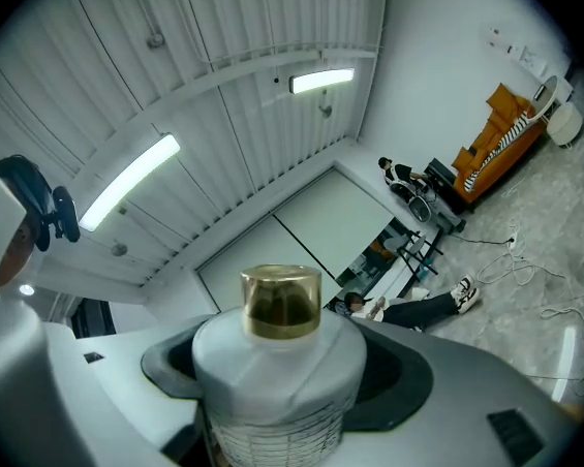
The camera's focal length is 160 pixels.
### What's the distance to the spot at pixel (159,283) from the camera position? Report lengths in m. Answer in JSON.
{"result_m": 2.10}

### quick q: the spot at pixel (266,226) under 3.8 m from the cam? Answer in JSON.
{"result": true}

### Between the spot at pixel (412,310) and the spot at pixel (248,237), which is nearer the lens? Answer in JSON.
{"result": "spot at pixel (412,310)"}

